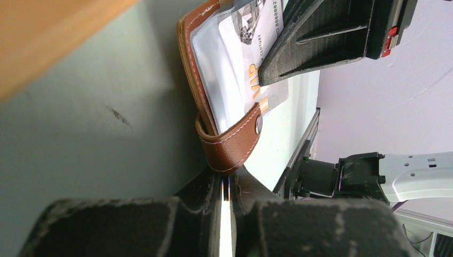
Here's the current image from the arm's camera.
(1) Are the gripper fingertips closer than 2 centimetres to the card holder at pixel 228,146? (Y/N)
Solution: N.
